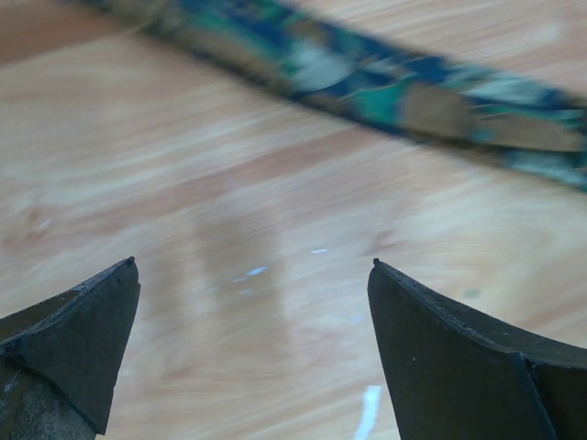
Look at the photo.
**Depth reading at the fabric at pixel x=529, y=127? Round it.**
23 cm.

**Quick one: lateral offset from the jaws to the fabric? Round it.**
Right by 16 cm.

